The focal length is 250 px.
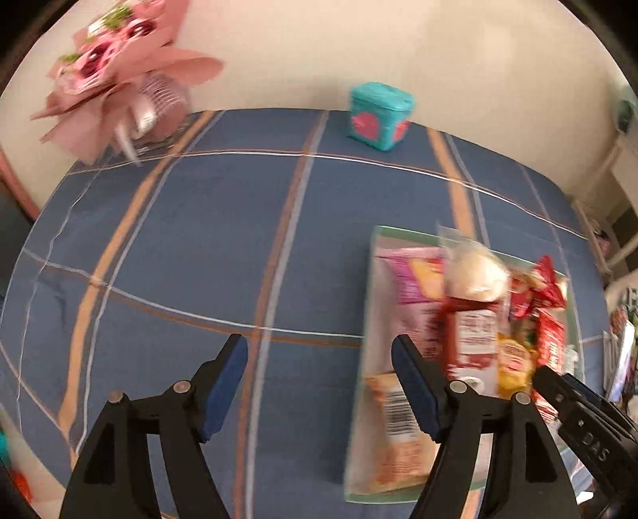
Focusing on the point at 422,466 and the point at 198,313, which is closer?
the point at 422,466

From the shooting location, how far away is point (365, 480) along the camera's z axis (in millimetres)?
138

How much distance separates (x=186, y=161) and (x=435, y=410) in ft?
1.285

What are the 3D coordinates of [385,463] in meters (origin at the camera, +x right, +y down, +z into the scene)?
(0.047, 0.131, 0.128)

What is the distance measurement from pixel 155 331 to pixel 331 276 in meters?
0.177

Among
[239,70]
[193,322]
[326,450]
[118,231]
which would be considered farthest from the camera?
[239,70]

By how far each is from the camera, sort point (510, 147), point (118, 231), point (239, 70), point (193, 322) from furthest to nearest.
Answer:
1. point (510, 147)
2. point (239, 70)
3. point (118, 231)
4. point (193, 322)

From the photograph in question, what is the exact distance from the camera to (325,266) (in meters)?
0.229

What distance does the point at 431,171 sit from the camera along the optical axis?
30.0 centimetres

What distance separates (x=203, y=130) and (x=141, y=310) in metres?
0.324

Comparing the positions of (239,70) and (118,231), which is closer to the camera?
(118,231)

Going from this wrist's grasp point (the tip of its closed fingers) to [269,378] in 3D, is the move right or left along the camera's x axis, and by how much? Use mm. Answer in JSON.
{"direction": "left", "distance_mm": 39}

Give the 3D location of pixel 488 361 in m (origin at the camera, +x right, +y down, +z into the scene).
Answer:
(0.114, 0.058, 0.127)

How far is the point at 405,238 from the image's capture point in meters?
0.218

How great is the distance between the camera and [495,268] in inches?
6.80

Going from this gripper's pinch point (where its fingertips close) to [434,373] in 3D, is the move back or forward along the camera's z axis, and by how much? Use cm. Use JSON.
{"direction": "back", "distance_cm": 5.3}

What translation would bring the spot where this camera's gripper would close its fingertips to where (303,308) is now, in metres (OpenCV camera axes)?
(-0.012, -0.005, 0.080)

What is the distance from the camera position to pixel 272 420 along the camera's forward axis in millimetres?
166

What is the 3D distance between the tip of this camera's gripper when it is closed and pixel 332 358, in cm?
7.1

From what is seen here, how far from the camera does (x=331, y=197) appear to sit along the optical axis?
265mm

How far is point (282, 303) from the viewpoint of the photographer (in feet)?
0.694

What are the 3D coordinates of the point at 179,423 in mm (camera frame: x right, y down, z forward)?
(-41, 44, 54)

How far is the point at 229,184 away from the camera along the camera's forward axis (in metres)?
0.273

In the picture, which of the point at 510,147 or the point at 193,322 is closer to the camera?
the point at 193,322

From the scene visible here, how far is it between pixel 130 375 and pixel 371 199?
31.8 cm

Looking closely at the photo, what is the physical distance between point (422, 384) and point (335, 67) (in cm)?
45.2

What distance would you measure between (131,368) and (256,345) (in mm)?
134
